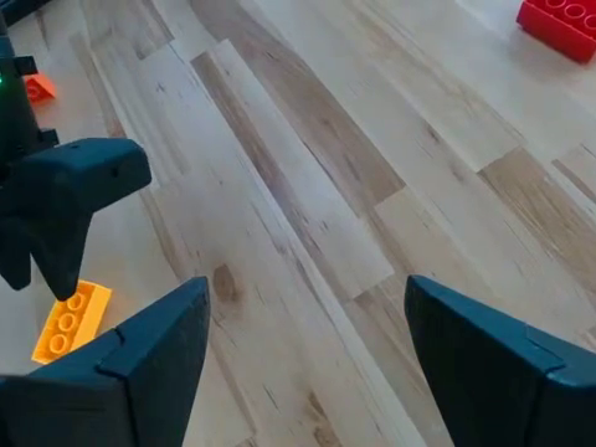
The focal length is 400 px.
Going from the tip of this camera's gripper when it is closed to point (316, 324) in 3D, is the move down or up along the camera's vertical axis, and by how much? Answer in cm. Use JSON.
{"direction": "down", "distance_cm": 4.9}

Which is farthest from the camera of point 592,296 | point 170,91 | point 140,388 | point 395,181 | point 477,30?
point 170,91

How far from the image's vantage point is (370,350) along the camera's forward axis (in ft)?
0.86

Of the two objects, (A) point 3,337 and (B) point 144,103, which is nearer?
(A) point 3,337

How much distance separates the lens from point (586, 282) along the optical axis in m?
0.26

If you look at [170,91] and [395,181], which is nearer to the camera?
[395,181]

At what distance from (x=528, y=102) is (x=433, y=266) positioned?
14.5cm

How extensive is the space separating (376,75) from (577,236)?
0.19 m

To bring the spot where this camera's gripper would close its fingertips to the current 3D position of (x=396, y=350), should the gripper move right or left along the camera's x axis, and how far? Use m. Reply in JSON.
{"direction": "right", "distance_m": 0.059}

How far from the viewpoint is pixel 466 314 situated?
8.2 centimetres

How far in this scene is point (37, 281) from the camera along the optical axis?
1.078 feet

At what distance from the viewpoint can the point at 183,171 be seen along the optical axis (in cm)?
34.1

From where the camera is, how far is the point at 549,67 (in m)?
0.31

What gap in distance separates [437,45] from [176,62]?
240 millimetres

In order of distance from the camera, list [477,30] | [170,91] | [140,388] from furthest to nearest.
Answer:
[170,91]
[477,30]
[140,388]

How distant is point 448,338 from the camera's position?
0.09 metres

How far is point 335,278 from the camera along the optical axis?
0.28m

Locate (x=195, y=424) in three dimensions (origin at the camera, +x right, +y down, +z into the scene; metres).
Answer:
(-0.069, 0.134, 0.263)

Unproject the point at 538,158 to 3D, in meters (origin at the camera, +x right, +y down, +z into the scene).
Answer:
(0.166, -0.045, 0.289)

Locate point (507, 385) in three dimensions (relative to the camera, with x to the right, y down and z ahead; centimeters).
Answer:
(3.5, 2.7, 6.8)

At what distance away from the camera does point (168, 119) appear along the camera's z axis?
36.6 cm

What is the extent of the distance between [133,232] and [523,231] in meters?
0.29

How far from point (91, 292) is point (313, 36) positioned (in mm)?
290

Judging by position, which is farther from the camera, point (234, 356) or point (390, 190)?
point (390, 190)

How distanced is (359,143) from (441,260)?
109 millimetres

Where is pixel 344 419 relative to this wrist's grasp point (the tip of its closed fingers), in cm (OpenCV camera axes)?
(2.5, 10.2, 14.0)

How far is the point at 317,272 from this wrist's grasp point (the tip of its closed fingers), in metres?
0.18
